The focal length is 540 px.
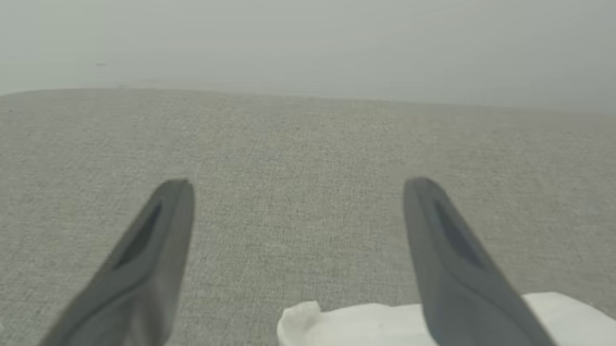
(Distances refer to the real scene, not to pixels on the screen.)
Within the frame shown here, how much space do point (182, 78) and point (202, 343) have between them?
49.4 centimetres

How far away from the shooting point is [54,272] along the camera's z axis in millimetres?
263

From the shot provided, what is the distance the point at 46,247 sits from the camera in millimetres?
278

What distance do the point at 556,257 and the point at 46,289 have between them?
24.7cm

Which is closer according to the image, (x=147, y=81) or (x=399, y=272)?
(x=399, y=272)

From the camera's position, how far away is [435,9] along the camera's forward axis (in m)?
0.572

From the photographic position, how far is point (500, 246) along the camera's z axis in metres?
0.269

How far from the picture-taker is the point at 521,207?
0.298m

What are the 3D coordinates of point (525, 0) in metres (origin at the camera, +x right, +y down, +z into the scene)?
(0.229, -0.183, 0.554)

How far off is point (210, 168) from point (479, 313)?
277mm

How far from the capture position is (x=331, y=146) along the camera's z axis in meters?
0.362

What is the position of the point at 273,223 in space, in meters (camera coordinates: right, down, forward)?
(-0.018, 0.027, 0.289)

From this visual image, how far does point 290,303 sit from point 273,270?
0.022m

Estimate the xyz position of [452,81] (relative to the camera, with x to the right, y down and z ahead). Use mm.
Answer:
(167, -108, 615)

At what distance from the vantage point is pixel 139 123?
0.398 meters

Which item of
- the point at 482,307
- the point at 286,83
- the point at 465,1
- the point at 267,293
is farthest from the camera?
the point at 286,83

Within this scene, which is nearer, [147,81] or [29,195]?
[29,195]

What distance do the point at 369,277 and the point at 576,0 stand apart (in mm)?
450

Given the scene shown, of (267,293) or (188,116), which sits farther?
(188,116)

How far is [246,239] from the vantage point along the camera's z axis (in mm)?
277

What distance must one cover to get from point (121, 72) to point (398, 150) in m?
0.450

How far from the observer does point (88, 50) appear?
0.664 metres

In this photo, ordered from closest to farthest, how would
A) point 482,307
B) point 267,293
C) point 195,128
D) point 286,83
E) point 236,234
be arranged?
point 482,307 → point 267,293 → point 236,234 → point 195,128 → point 286,83
